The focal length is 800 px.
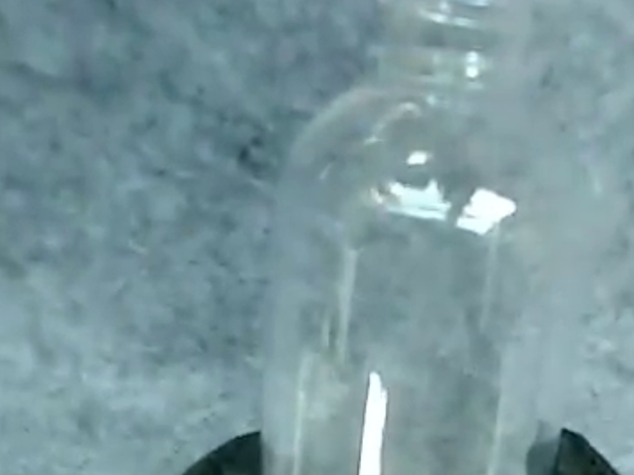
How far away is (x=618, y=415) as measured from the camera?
0.128 meters

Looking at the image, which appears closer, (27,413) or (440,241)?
(440,241)

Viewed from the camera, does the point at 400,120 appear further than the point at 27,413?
No

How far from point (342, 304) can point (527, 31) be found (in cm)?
4.7

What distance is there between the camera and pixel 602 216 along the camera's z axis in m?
0.118

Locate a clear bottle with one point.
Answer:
(404, 293)

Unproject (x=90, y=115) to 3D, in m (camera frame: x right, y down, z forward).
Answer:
(-0.032, -0.017, 0.125)

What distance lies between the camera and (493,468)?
126 mm

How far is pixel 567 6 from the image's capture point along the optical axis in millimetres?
111

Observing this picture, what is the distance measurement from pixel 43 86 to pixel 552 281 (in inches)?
3.11

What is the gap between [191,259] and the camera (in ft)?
0.424

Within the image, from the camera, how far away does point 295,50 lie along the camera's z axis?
118 millimetres

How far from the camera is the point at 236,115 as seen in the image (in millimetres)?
122

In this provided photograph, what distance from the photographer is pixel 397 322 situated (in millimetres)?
120

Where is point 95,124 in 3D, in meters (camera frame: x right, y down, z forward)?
(-0.032, -0.016, 0.125)

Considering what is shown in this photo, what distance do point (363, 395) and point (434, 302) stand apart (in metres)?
0.019

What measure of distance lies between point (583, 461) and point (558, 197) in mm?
38
